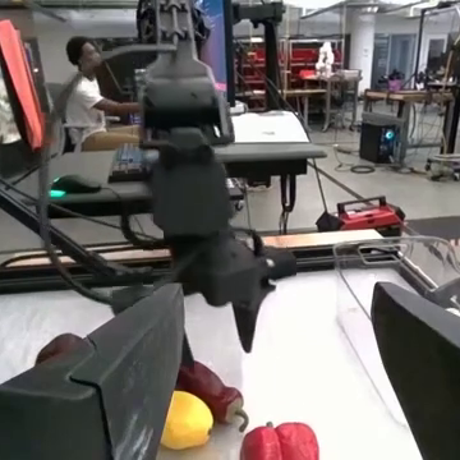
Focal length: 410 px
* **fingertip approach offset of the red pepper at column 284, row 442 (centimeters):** 15.7
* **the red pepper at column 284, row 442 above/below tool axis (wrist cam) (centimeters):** 21.9 down
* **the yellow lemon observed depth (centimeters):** 38.7
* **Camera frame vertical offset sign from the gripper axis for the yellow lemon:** down
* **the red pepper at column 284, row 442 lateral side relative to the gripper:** right
